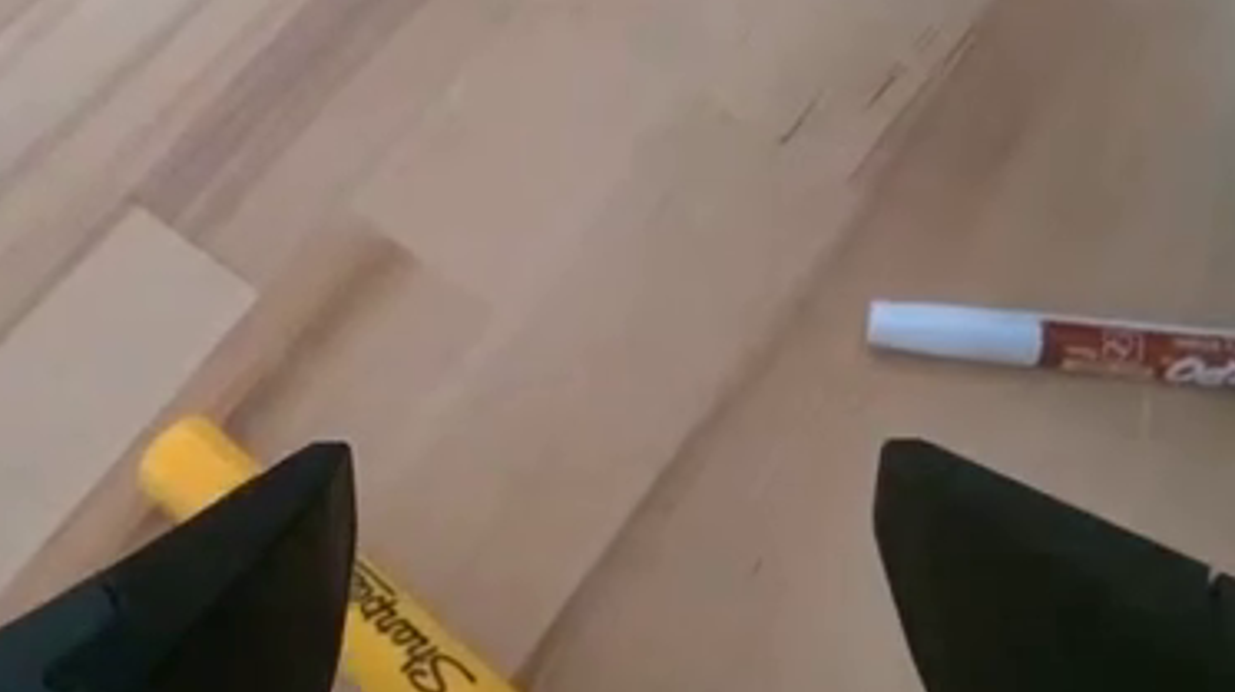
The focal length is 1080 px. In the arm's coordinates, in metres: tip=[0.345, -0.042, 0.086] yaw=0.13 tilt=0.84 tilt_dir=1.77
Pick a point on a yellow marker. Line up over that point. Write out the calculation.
Yellow marker: at (422, 680)
Where the gripper would land: (628, 664)
Offset right in the image ≈ -0.035 m
Offset up in the image ≈ -0.005 m
Image right, in the arm's axes = (cos(yaw), sin(yaw)) = (cos(0.13), sin(0.13)) = (0.992, 0.130)
Image up, in the arm's axes = (-sin(yaw), cos(yaw)) = (-0.130, 0.992)
Move = offset right * image right + offset up * image up = -0.035 * (0.992, 0.130) + (-0.005) * (-0.130, 0.992) = (-0.034, -0.010) m
Target = tip + move = (0.345, -0.042) + (-0.034, -0.010) = (0.311, -0.052) m
Length of the move = sqrt((-0.034)^2 + (-0.010)^2) = 0.035 m
Already lined up (within 0.02 m)? 0.035 >= 0.02, so no
